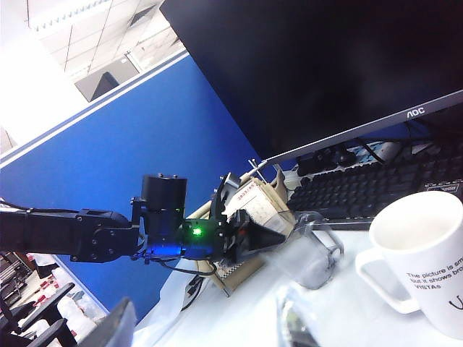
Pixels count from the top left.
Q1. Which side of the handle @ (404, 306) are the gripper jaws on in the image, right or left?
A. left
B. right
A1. A

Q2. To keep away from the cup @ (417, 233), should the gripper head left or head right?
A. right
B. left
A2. B

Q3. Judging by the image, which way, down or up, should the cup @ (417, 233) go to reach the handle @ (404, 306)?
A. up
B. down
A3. B

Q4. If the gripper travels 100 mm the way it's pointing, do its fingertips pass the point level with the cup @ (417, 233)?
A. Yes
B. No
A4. B

